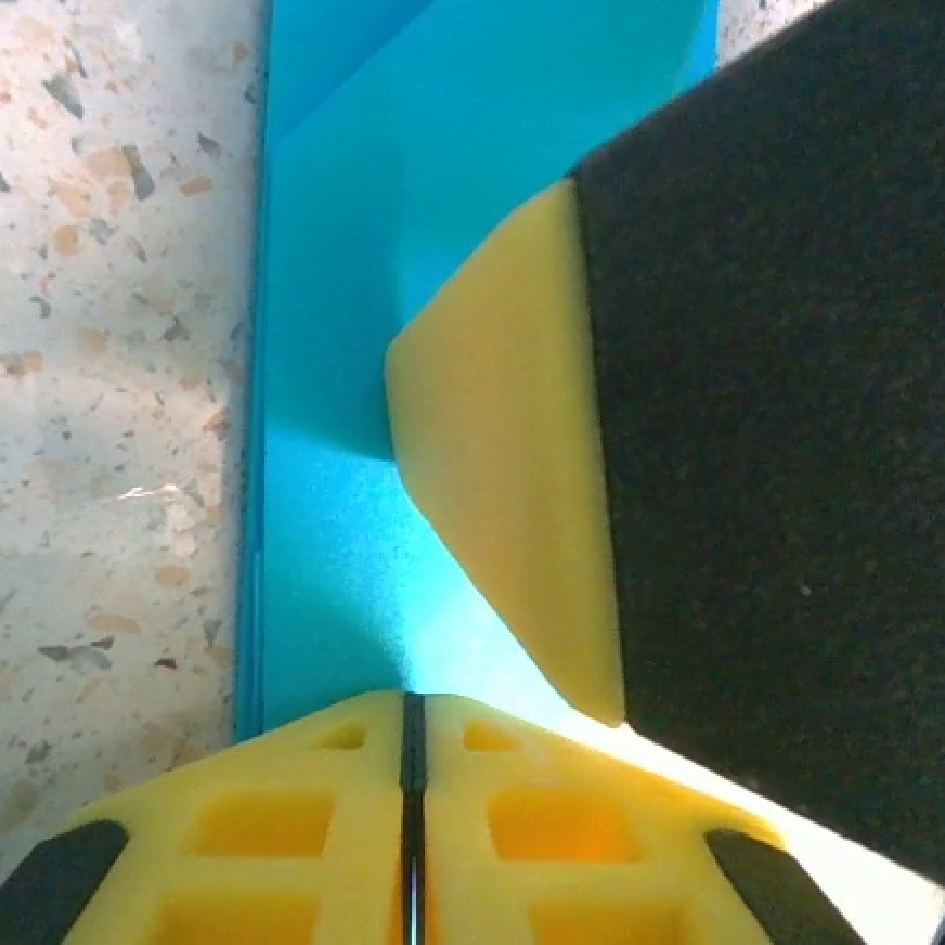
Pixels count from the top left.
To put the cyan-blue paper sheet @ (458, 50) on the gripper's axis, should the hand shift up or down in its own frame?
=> up
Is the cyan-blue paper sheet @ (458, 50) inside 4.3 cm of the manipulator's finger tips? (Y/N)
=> N
